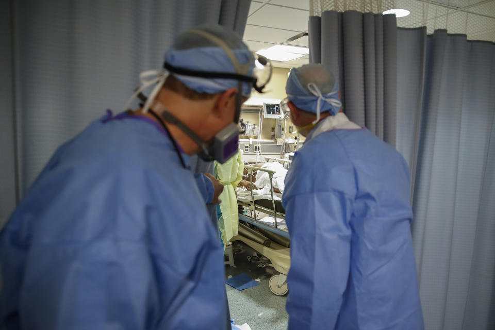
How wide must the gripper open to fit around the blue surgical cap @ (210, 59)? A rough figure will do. ~18 cm
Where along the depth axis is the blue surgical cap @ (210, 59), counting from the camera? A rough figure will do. ~85 cm
